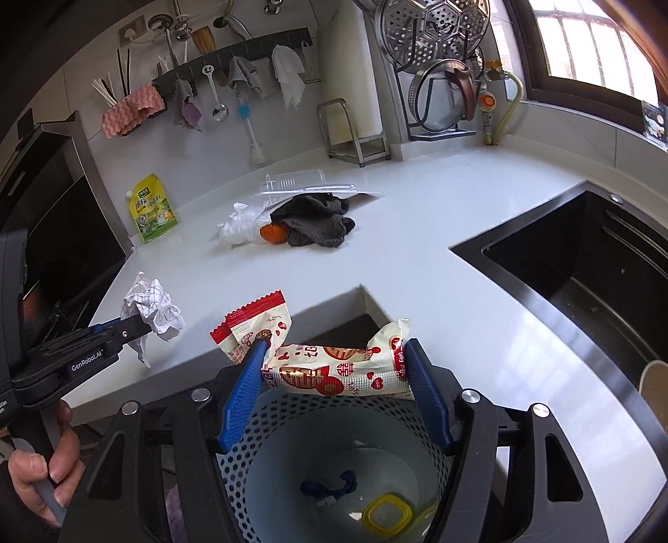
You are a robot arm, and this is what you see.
**Question:** How far away does point (396, 242) sit from the point where this was shot?
Options: 0.073 meters | 0.138 meters | 0.038 meters | 0.263 meters
**Answer:** 0.263 meters

**Question:** How far does point (396, 242) sit from point (218, 134)?
Options: 0.608 meters | 0.103 meters | 0.336 meters | 0.186 meters
**Answer:** 0.608 meters

**Question:** What's the depth to the rag at (317, 221)?
Options: 0.696 meters | 0.319 meters
**Answer:** 0.319 meters

**Question:** For this image, is point (241, 103) less than 0.76 meters away from the camera?
Options: No | Yes
**Answer:** Yes

**Question:** I need to know: is point (269, 393) over 0.1 meters from the camera?
Options: No | Yes
**Answer:** Yes

**Question:** What distance is there between the rag at (317, 221) and point (300, 249)?
Options: 0.452 meters | 0.212 meters | 0.099 meters | 0.047 meters
**Answer:** 0.047 meters

**Question:** Find the depth of point (413, 189).
Options: 0.730 meters | 1.443 meters | 2.852 meters | 0.369 meters
**Answer:** 0.369 meters

